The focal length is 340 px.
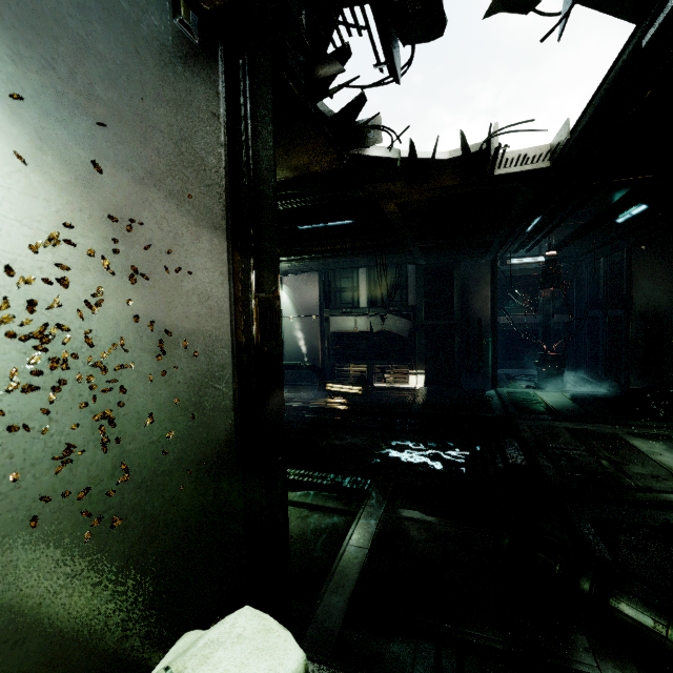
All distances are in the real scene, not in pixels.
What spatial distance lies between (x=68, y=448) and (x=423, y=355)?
11.5 metres

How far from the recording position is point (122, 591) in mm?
1099

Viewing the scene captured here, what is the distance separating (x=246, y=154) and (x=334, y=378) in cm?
1158

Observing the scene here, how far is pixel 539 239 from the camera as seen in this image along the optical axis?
1120 centimetres

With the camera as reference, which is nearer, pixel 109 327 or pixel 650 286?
pixel 109 327

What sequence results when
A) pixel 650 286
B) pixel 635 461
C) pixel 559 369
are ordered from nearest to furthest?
1. pixel 635 461
2. pixel 650 286
3. pixel 559 369

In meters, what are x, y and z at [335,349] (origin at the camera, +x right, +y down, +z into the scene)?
(-0.02, 0.51, 13.05)

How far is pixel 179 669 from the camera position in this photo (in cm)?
77

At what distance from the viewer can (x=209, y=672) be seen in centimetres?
75

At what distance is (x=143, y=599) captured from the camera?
1172 millimetres

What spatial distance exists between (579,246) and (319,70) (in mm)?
13050

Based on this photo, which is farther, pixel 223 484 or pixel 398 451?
pixel 398 451

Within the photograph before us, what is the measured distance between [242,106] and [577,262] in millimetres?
15266

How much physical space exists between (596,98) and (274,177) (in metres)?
3.04

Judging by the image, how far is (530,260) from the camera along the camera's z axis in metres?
13.3

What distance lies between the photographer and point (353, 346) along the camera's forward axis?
12664 mm

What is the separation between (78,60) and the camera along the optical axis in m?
0.98

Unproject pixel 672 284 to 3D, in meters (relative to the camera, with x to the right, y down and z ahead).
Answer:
(9.55, -1.48, 9.56)

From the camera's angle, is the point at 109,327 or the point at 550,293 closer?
the point at 109,327

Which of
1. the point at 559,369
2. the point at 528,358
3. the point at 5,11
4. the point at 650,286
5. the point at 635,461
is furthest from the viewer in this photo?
the point at 528,358

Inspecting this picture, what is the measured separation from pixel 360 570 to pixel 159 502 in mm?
2775

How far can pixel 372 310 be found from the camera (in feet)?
40.7

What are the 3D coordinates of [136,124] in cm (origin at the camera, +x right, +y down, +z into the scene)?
(-69, -73, 116)
